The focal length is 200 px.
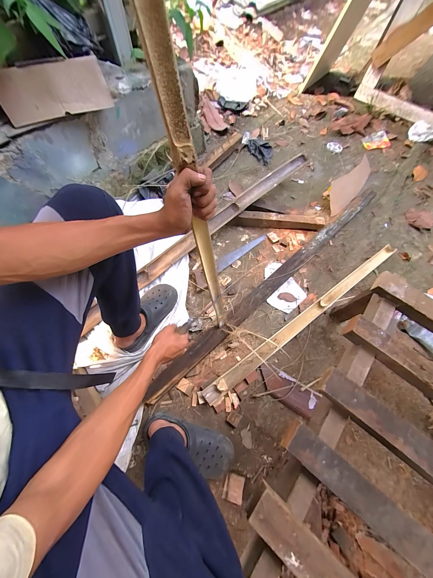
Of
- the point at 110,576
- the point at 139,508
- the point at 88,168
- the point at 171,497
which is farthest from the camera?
the point at 88,168

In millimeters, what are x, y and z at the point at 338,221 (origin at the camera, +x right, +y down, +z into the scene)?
(587, -322, 977)

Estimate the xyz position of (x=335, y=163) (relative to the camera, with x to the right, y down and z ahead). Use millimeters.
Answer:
(733, -770, 1248)

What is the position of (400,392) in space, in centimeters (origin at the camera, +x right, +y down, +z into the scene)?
(64.9, 36.5, 71.8)

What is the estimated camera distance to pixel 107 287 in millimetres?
463

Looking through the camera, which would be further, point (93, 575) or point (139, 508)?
point (139, 508)

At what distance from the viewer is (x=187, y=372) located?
0.714 meters

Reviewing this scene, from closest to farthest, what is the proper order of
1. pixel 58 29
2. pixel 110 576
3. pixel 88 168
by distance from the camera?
pixel 110 576 < pixel 58 29 < pixel 88 168

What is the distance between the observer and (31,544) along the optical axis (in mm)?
190

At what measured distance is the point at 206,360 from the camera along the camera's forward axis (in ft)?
2.427

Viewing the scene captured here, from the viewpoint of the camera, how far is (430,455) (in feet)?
1.268

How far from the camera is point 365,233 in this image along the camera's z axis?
101.8 centimetres

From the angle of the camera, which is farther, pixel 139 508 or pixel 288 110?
pixel 288 110

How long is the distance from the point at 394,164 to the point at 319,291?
1.088m

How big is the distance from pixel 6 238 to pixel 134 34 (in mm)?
1080

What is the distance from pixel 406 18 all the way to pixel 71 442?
98.63 inches

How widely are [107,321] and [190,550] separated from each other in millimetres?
471

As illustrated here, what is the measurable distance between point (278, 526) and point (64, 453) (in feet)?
1.163

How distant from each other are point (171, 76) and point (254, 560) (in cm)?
71.0

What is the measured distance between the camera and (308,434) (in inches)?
15.62

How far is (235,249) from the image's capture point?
3.114 ft

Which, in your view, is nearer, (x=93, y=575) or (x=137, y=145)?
(x=93, y=575)

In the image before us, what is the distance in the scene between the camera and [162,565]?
0.237 metres
